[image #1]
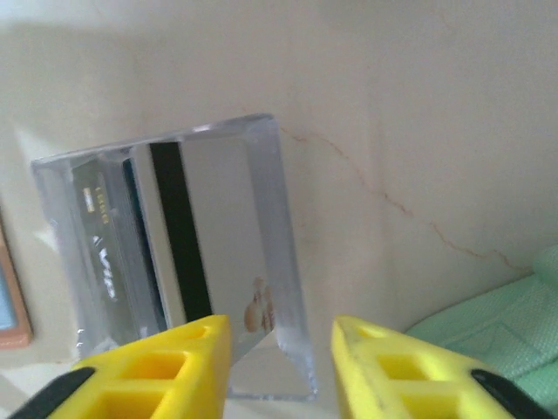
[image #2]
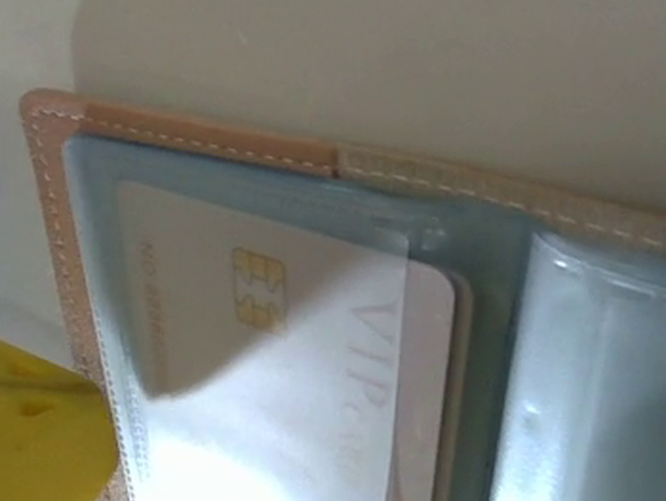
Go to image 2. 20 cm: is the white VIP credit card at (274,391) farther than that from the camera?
No
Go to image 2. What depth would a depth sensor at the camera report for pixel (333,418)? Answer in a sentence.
Relative to the camera, pixel (333,418) sits at a depth of 10.6 cm.
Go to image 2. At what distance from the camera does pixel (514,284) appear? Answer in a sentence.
The camera is separated from pixel (514,284) by 8.6 cm.
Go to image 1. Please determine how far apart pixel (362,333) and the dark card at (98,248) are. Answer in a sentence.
The distance from pixel (362,333) to the dark card at (98,248) is 13.0 cm.
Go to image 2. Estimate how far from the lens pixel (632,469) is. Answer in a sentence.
Looking through the camera, pixel (632,469) is about 8.3 cm away.
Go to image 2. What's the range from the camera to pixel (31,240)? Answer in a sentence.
From the look of it, pixel (31,240) is 15.0 cm from the camera.
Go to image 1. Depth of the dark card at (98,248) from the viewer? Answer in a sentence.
Seen from the camera, the dark card at (98,248) lies at a depth of 15.8 cm.
